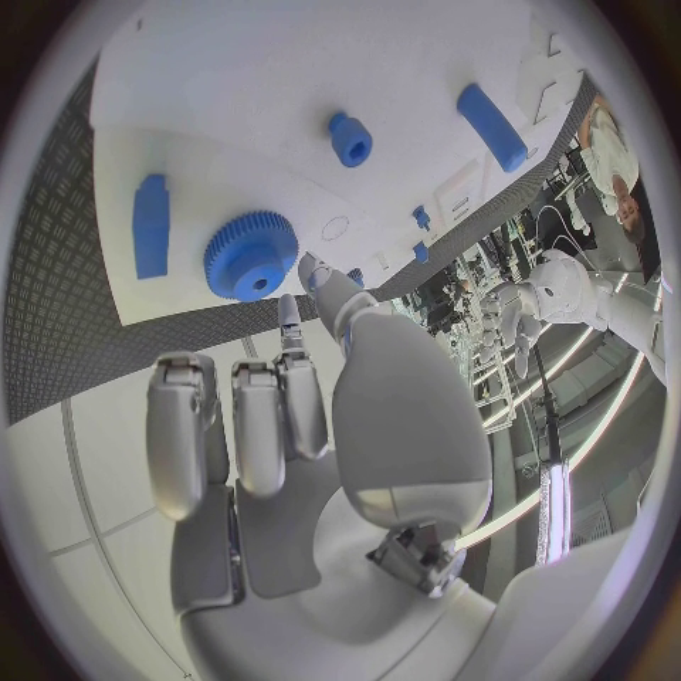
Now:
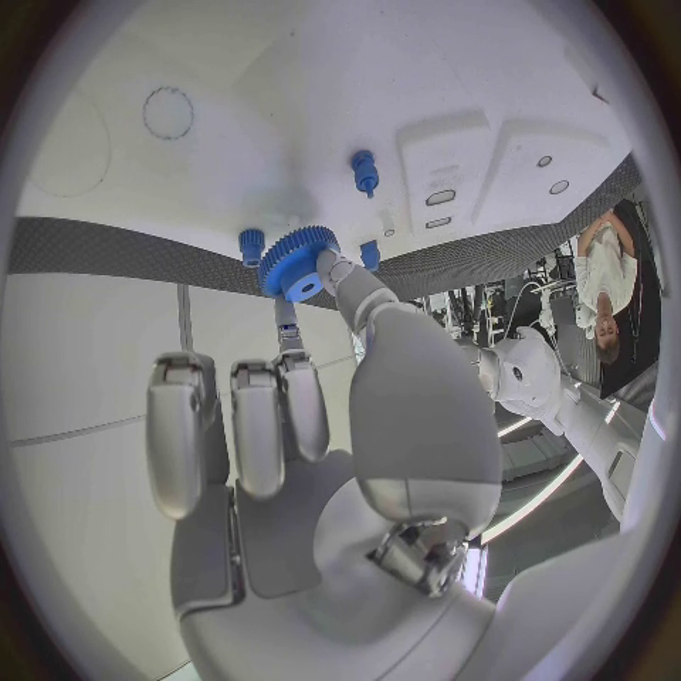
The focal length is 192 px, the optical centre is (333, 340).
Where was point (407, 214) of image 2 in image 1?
[441, 215]
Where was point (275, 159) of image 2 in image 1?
[376, 225]
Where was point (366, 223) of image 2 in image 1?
[417, 231]
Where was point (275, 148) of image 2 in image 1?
[378, 220]
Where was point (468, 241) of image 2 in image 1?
[483, 204]
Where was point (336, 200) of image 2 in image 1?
[402, 229]
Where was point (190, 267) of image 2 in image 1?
[302, 305]
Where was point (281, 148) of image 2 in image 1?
[380, 219]
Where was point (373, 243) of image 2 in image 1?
[422, 240]
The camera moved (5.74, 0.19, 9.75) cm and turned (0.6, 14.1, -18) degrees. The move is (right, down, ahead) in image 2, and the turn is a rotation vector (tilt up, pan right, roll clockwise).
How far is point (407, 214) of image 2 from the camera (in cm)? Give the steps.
Match in image 1: (441, 215)
Lens distortion: too large to triangulate
Depth ~ 15.7 cm
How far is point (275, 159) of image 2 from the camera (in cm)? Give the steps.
Match in image 1: (376, 225)
Lens distortion: too large to triangulate
Depth ~ 8.6 cm
